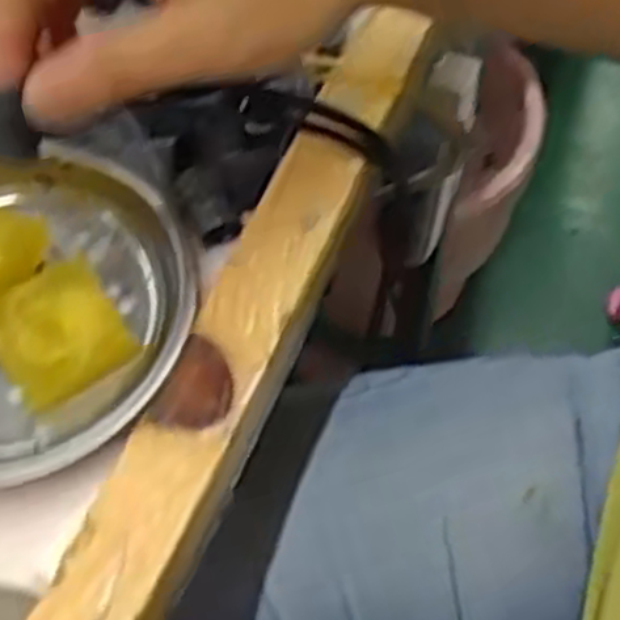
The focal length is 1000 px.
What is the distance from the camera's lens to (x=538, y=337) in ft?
3.755

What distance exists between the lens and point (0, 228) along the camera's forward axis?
0.351 metres

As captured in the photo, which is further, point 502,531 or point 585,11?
point 502,531

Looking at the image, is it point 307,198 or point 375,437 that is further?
point 375,437

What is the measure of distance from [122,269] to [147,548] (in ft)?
0.392

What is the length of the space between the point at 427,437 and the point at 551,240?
0.712 meters

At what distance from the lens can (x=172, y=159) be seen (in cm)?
35.5

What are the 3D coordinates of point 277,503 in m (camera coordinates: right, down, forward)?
(-0.015, 0.089, 0.463)

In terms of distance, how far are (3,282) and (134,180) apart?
59 mm

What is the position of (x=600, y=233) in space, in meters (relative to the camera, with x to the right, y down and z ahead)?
(0.316, -0.083, 1.098)

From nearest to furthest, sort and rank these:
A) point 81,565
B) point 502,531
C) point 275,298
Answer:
point 81,565 < point 275,298 < point 502,531

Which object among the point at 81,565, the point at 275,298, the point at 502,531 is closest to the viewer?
the point at 81,565

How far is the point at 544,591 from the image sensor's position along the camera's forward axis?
0.411 metres

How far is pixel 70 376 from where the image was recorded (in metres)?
0.325

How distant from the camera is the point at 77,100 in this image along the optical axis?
11.31 inches

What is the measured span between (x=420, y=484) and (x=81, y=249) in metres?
0.169

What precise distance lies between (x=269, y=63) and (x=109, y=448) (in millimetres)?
127

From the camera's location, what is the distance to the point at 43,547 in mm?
300

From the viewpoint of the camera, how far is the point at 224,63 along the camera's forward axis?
291 millimetres

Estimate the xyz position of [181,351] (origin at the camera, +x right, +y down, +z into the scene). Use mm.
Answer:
(-41, 13, 319)

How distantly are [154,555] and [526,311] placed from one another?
90.2 centimetres

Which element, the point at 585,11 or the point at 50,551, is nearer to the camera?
the point at 50,551

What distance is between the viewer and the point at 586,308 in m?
1.129
